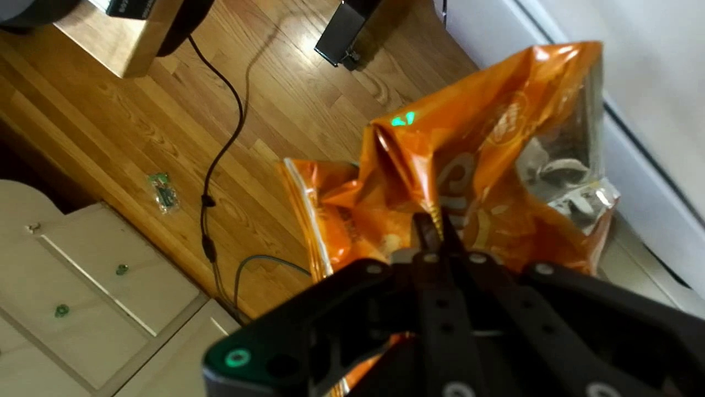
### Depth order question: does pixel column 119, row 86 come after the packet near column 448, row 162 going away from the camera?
Yep

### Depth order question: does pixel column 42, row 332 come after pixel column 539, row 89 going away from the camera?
Yep

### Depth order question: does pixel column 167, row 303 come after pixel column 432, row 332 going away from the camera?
Yep

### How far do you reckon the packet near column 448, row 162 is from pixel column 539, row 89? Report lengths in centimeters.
4

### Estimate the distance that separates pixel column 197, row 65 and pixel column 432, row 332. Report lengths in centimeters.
131

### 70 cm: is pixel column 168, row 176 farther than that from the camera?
Yep

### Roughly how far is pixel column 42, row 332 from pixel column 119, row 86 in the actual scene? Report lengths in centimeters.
75

